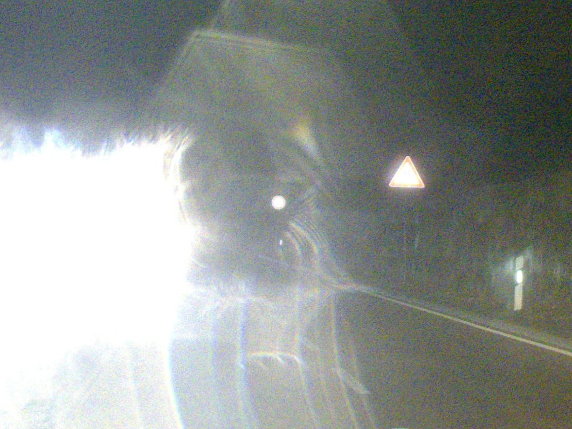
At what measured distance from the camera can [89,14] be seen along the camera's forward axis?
25.3 metres

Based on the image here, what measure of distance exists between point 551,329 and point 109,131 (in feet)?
22.3

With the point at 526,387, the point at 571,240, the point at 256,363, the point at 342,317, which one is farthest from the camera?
the point at 342,317

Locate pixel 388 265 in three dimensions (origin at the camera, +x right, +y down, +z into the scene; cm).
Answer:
(244, 120, 4381)

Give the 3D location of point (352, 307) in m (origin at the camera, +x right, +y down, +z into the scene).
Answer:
(1.56, 2.19, 43.73)

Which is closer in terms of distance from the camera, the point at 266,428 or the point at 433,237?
the point at 266,428

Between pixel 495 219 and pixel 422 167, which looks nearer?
pixel 495 219

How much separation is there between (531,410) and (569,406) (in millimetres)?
479

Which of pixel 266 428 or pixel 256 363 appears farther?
pixel 256 363

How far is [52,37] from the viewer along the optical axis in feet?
82.8

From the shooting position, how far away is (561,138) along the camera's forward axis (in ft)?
155

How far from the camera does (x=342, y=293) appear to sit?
43854 millimetres

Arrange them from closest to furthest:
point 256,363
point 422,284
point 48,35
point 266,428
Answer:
1. point 266,428
2. point 256,363
3. point 48,35
4. point 422,284

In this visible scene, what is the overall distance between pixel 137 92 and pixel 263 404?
32.5 ft

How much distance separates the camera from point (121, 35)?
25.4m

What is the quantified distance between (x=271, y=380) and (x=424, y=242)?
996 inches

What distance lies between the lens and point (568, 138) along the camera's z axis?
46393 mm

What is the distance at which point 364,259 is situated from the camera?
144ft

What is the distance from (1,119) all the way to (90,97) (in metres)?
1.25

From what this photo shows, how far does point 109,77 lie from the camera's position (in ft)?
83.6

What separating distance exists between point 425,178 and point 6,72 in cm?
1985

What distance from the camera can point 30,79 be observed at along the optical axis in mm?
25198

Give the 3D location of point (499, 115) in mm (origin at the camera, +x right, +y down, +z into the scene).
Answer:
(6009, -2766, 52047)
